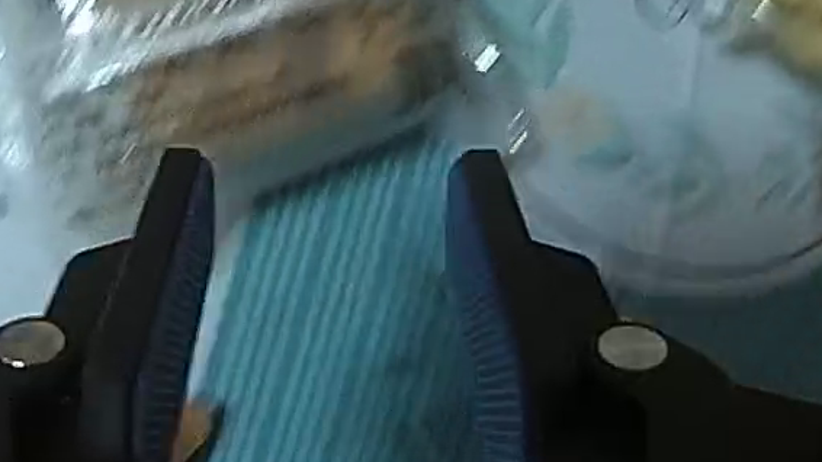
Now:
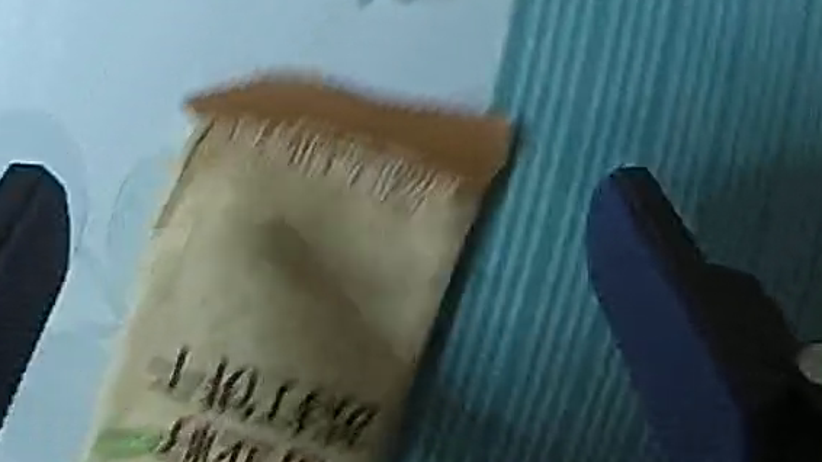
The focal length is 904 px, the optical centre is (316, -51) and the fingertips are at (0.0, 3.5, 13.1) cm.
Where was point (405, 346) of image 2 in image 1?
out of view
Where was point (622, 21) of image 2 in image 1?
[317, 328]
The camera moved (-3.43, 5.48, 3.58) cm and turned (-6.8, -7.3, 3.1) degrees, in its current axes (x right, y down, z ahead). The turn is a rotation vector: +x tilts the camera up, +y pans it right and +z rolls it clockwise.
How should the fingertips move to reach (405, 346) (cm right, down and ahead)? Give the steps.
Match in image 1: out of view, so can't triangulate
Depth ≈ 17.3 cm
Right of the camera ≈ 1.9 cm
Down from the camera ≈ 8.2 cm
From the fingertips = (right, down, depth) - fingertips = (1.9, 8.2, 17.3) - (0.0, 3.5, 13.1) = (1.9, 4.7, 4.2) cm
Would the fingertips close on that exact spot? no
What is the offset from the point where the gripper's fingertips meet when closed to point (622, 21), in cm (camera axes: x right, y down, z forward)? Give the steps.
Match in image 1: (317, 328)
Lens distortion: too large to triangulate
Depth ≈ 19.2 cm
Right of the camera ≈ 6.8 cm
Down from the camera ≈ 1.6 cm
From the fingertips = (right, down, depth) - fingertips = (6.8, 1.6, 19.2) - (0.0, 3.5, 13.1) = (6.8, -1.9, 6.1) cm
Would the fingertips close on that exact spot? no
